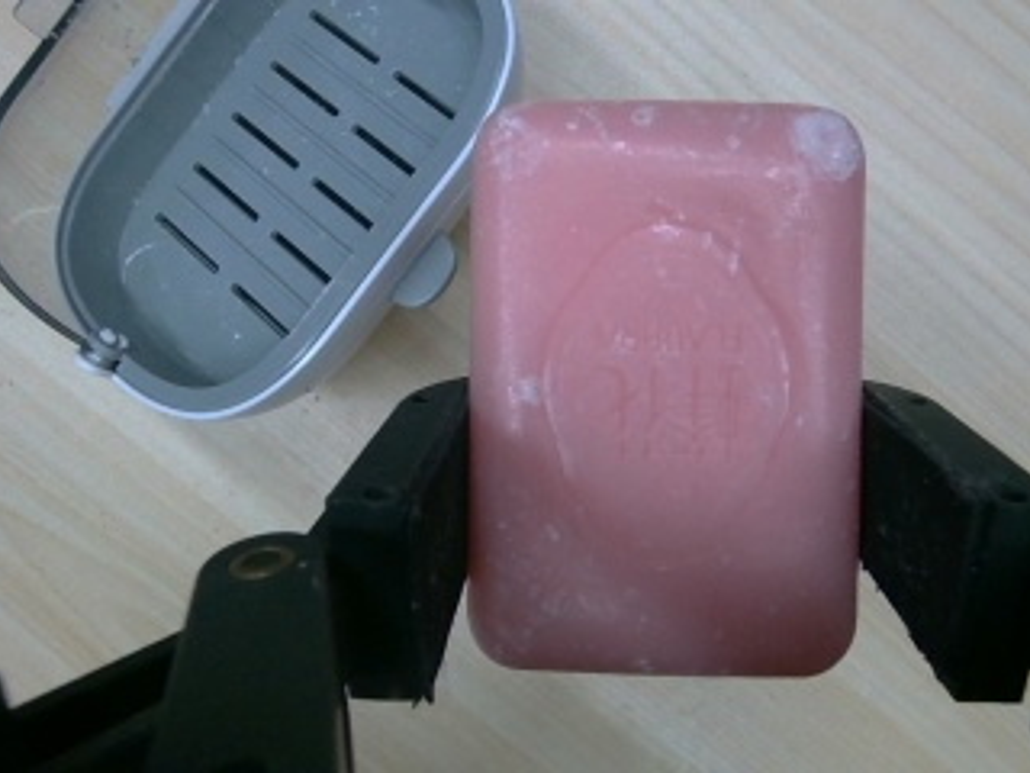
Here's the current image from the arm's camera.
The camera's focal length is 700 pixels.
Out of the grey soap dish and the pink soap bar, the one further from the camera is the grey soap dish.
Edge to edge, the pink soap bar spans 5 cm.
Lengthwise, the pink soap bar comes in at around 7 cm.
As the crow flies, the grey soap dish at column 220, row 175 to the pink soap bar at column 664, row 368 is 15 cm.
